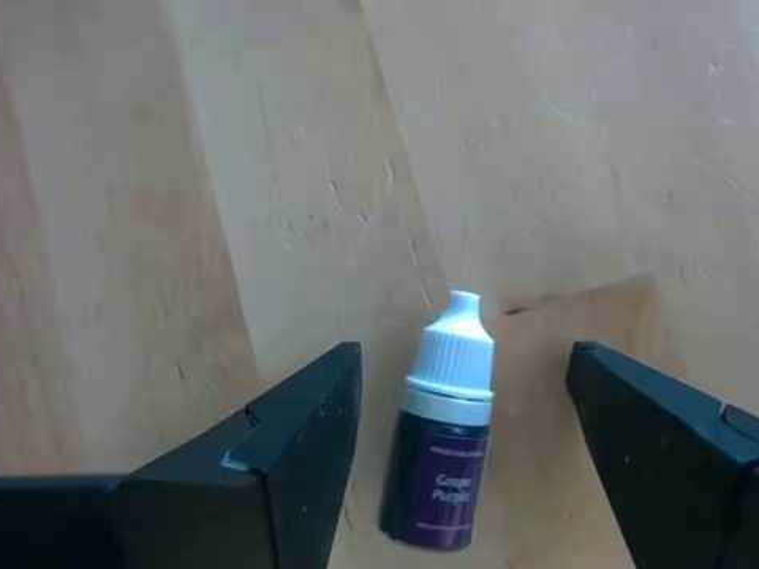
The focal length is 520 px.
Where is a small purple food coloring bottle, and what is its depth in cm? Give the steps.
Pixel: (437, 451)
Edge pixels: (400, 412), (489, 428)
Span in the image = √((489 − 400)² + (428 − 412)²) = 90 px
Physical span ≈ 1.7 cm
Depth = focal length × physical span ÷ span in the image = 520 × 1.7 ÷ 90 = 9.8 cm
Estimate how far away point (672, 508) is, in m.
0.072
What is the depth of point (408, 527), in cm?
9.2
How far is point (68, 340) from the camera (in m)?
0.116
